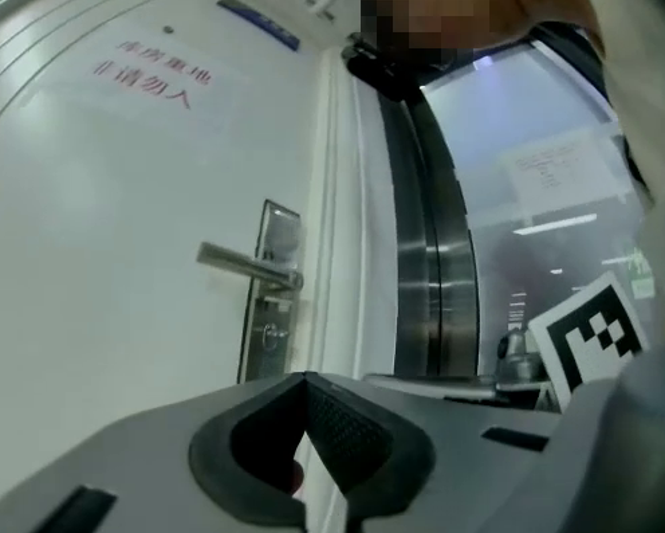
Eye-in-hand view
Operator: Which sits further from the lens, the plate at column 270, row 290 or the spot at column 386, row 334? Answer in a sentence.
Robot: Between the plate at column 270, row 290 and the spot at column 386, row 334, the one that lies farther from the camera is the spot at column 386, row 334.
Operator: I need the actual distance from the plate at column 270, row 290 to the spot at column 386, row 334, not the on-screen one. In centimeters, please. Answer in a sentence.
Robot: The 3D distance between the plate at column 270, row 290 and the spot at column 386, row 334 comes to 31.2 cm.
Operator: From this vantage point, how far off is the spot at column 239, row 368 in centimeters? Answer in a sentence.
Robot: The camera sees the spot at column 239, row 368 at a depth of 22.1 cm.
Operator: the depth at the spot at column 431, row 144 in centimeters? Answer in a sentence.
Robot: The spot at column 431, row 144 appears at a camera distance of 67.8 cm.
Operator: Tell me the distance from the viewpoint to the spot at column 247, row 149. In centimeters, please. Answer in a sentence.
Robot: The estimated depth of the spot at column 247, row 149 from the camera is 28.3 cm.
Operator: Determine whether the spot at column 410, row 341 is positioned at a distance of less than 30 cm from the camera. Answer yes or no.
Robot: no
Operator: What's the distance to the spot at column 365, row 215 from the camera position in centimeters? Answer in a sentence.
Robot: The spot at column 365, row 215 is at a depth of 39.6 cm.
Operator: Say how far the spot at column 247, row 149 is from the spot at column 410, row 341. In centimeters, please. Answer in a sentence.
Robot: Measured point to point, the spot at column 247, row 149 and the spot at column 410, row 341 are 53.0 cm apart.
